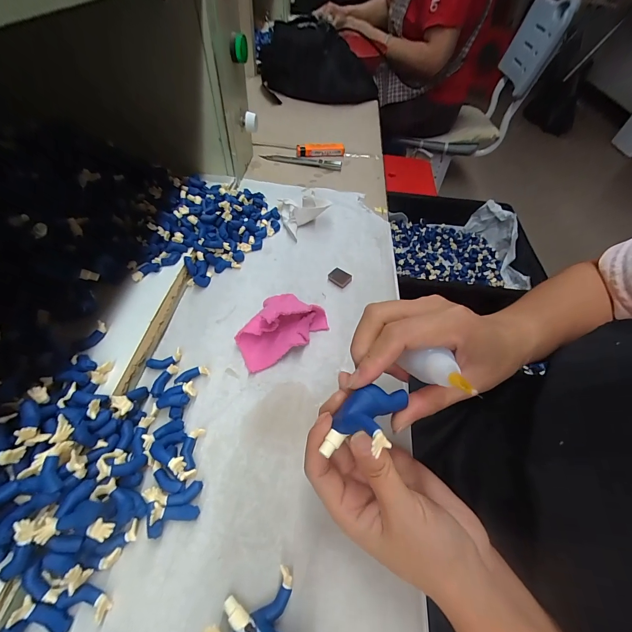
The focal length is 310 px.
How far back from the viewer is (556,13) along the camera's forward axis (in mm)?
898

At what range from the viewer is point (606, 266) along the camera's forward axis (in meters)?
0.282

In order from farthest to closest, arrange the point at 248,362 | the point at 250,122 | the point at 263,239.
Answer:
the point at 250,122 → the point at 263,239 → the point at 248,362

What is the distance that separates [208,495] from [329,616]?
10.3 cm

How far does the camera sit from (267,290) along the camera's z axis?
1.103ft

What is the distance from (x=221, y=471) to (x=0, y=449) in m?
0.127

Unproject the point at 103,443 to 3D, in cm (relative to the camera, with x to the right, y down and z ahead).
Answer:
(-14.6, 8.8, 21.2)

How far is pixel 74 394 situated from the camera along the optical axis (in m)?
0.220

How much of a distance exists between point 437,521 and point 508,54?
4.829 ft

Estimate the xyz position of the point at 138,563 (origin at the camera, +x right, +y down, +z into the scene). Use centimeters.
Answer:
(-11.0, 15.3, 19.0)

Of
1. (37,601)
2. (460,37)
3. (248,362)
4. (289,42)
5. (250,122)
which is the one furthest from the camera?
(460,37)

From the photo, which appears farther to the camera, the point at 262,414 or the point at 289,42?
the point at 289,42

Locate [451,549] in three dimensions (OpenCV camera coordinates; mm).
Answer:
(72, 123, 162)

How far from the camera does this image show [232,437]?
0.780 feet

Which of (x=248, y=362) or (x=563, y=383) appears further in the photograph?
(x=248, y=362)

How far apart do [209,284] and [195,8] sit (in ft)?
0.872

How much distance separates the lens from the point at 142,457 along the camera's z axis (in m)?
0.217

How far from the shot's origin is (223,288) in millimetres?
333

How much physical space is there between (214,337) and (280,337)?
6.5cm

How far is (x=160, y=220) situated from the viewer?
1.084ft

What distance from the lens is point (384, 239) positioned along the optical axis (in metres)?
0.389

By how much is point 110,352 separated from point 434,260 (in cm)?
66.4
